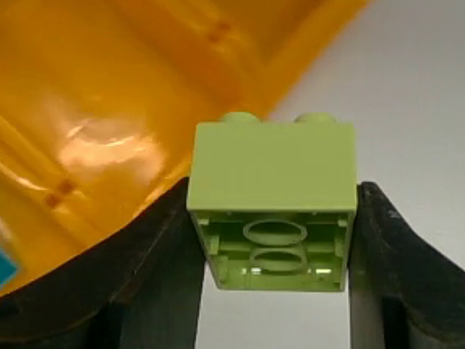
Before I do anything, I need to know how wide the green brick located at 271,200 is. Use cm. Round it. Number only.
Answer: 3
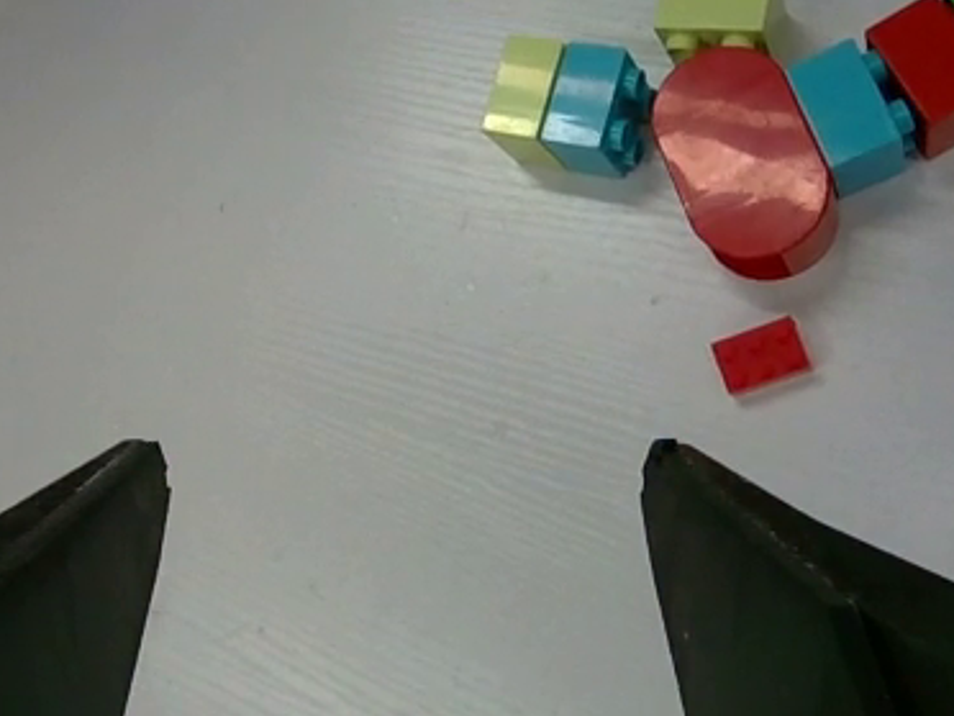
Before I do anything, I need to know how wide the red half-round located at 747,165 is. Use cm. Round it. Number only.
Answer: 4
